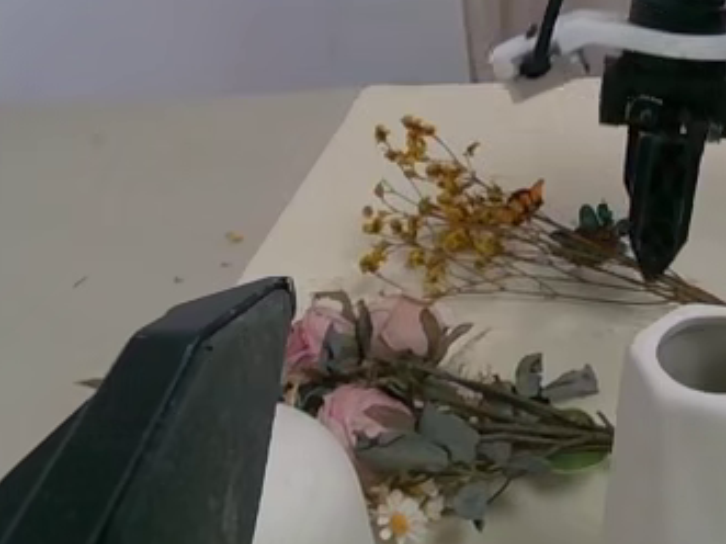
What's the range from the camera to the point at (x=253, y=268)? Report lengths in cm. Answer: It's about 54.0 centimetres away.
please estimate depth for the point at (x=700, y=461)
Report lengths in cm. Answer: I'd estimate 18.8 centimetres.
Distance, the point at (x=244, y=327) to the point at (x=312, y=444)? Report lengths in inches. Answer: The distance is about 6.1 inches.
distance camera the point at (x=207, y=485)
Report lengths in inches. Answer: It's 3.0 inches away.
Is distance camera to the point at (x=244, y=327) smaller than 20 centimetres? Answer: Yes
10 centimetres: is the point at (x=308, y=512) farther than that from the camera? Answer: Yes
